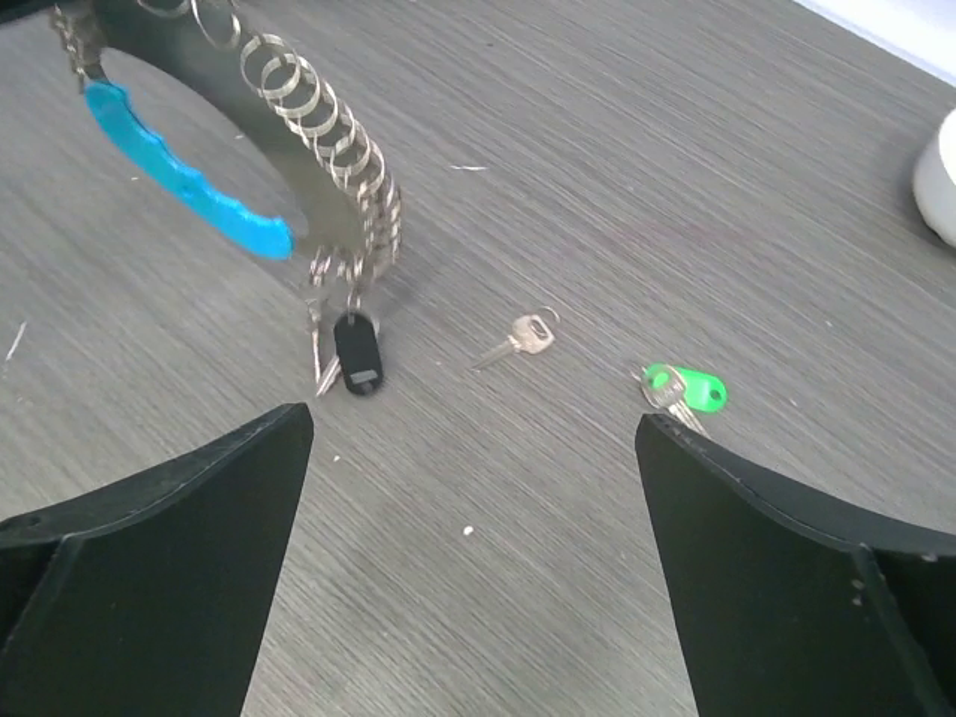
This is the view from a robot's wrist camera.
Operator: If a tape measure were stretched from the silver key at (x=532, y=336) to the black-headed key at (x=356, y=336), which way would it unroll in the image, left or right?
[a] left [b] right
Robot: [a]
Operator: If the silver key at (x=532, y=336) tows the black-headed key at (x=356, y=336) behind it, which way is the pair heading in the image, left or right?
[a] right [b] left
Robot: [a]
